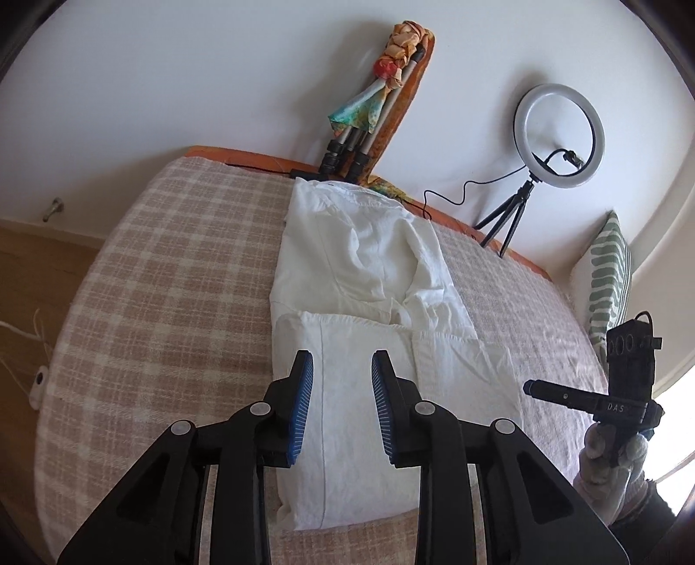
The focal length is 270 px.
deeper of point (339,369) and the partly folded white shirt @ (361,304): the partly folded white shirt @ (361,304)
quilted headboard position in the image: quilted headboard not found
